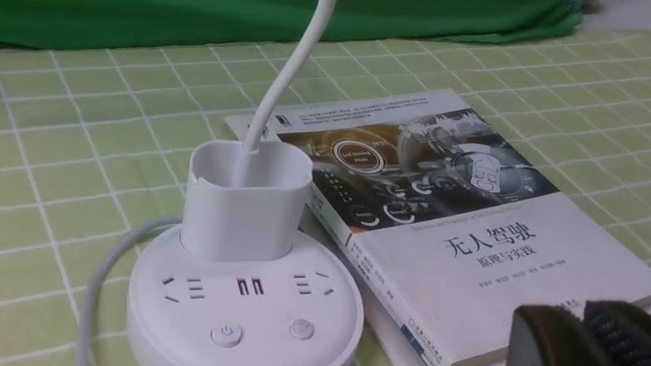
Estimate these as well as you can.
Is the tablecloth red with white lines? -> No, the tablecloth is green with white lines.
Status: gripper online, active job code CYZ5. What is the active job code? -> The active job code is CYZ5.
distance from the surface at [441, 326] to the spot at [245, 329]? Give it in cm. Answer in a sentence. -> The distance from the surface at [441, 326] to the spot at [245, 329] is 10.8 centimeters.
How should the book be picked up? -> Grip it firmly by the spine.
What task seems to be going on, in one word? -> Plugging
which is nearer, the surface at [366, 290] or the spot at [245, 329]
Answer in a sentence. -> Of the surface at [366, 290] and the spot at [245, 329], nearest the camera position is the spot at [245, 329].
